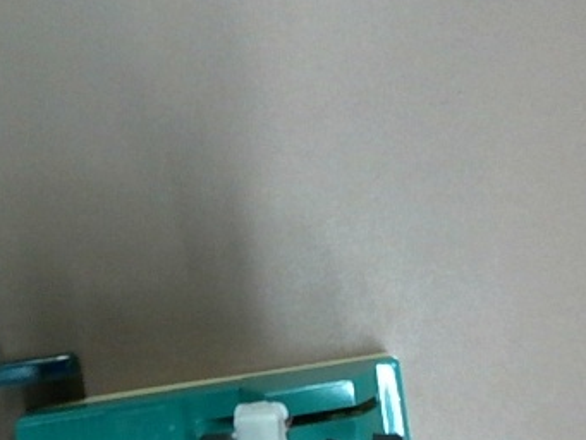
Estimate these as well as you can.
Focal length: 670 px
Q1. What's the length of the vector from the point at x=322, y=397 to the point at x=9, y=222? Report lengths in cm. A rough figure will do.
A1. 13

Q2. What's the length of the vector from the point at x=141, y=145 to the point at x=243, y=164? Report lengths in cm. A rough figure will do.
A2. 4

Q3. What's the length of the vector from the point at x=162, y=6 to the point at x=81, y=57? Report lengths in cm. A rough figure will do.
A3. 3

